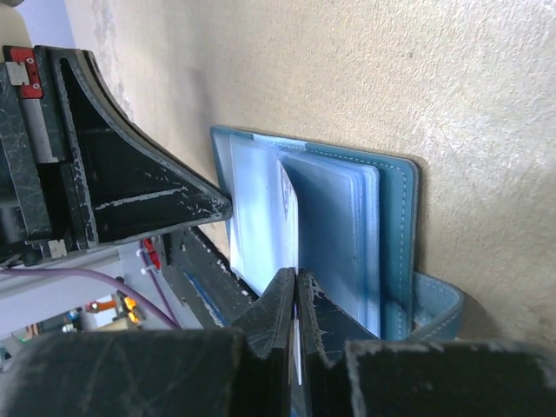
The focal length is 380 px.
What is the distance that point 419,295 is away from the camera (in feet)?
0.430

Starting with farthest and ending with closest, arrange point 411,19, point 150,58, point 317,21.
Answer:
point 150,58 > point 317,21 > point 411,19

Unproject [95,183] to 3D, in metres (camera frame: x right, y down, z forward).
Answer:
(-0.096, -0.013, 0.206)

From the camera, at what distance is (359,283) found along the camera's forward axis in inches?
5.93

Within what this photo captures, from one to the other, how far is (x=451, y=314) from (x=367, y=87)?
80 mm

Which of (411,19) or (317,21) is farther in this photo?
(317,21)

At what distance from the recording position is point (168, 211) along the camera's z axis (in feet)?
0.745

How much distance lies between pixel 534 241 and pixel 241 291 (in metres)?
0.212

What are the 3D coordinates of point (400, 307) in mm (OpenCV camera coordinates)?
(46, 37, 137)

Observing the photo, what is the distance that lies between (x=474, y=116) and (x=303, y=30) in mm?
79

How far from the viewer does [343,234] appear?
15.1cm

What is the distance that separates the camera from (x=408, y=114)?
0.387 ft

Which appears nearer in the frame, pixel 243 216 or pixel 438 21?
pixel 438 21

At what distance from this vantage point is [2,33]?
0.167 m

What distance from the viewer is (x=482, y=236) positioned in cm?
10.8

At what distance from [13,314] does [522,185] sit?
39.79 inches

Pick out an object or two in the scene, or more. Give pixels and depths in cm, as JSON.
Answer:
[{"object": "white card", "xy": [287, 217], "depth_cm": 17.6}]

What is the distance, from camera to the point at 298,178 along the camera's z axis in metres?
0.169
